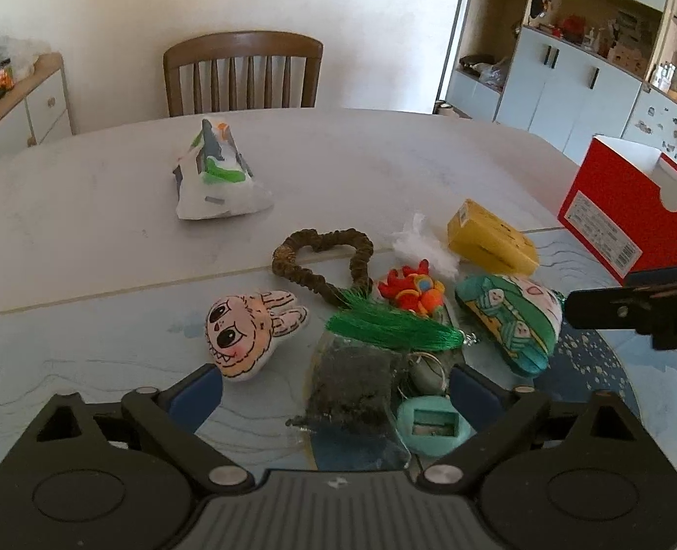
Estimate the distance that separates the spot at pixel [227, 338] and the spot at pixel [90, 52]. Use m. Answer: ~1.076 metres
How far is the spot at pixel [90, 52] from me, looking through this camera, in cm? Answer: I'd say 72.1 centimetres.
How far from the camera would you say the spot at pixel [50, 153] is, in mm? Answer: It's 344 millimetres away.
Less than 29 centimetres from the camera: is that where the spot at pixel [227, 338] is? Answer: Yes.
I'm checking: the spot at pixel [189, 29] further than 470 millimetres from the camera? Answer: Yes.
